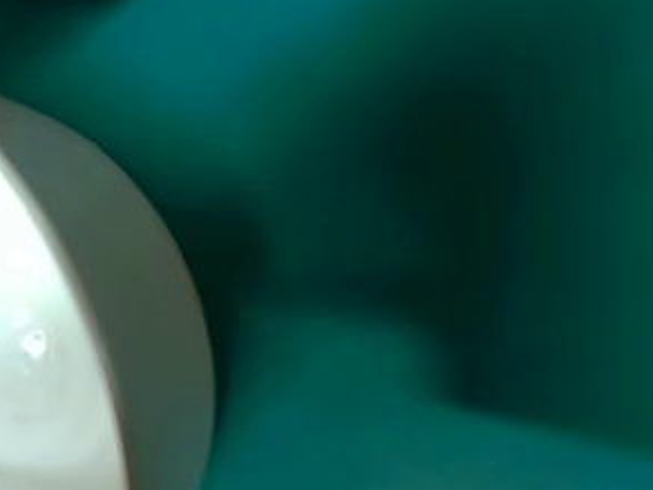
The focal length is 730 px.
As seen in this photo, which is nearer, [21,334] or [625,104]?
[625,104]

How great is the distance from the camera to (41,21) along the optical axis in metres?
0.134

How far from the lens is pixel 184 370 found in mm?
111

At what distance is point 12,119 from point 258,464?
0.076 meters

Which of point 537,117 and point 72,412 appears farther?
point 72,412

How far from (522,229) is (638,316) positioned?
21 millimetres

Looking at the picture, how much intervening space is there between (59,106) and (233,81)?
0.037m

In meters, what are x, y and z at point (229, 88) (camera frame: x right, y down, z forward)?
(-0.017, -0.027, 0.125)

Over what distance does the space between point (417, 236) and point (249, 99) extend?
3.6 cm

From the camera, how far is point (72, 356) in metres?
0.135

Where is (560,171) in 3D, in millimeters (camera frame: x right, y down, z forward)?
(34, -11, 113)

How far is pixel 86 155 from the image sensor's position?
0.373 ft

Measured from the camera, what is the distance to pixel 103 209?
101 millimetres

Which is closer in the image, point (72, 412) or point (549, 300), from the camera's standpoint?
point (549, 300)

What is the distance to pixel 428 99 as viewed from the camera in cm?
11.7

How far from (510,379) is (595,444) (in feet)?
0.052

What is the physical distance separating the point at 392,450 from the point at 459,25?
0.070 metres

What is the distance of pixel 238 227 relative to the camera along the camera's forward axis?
12.8 centimetres

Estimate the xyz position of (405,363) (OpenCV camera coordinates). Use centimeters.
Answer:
(1.3, 2.0, 12.3)

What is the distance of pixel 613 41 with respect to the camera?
0.109 metres

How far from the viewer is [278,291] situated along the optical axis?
128 millimetres
